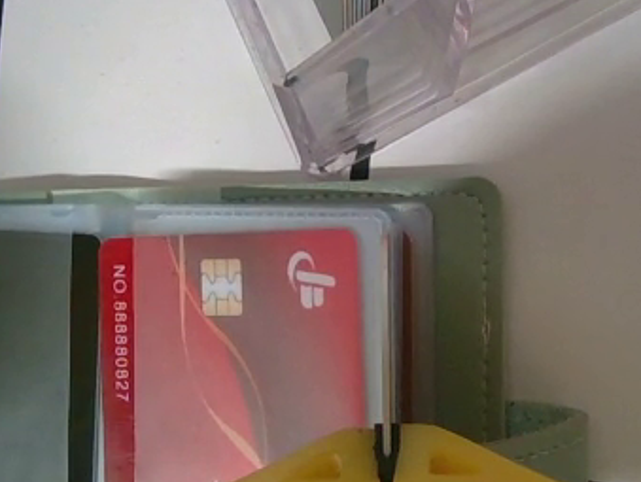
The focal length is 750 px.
closer to viewer pixel (46, 123) vs pixel (464, 352) - Pixel (464, 352).
the red credit card located at (252, 358) distance to camera - 5.7 inches.
pixel (619, 267) depth - 5.1 inches.
depth reading for pixel (146, 27) - 6.7 inches.
pixel (390, 191) range from camera - 5.8 inches.
Euclidean distance pixel (390, 191) to the red credit card located at (252, 358) - 1.6 inches.
pixel (214, 460) ↔ pixel (619, 267) distance - 3.4 inches.
